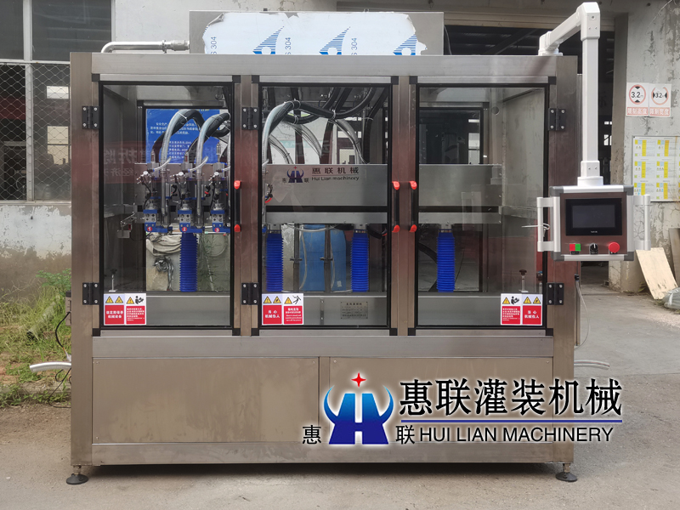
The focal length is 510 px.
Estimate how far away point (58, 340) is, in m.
2.130
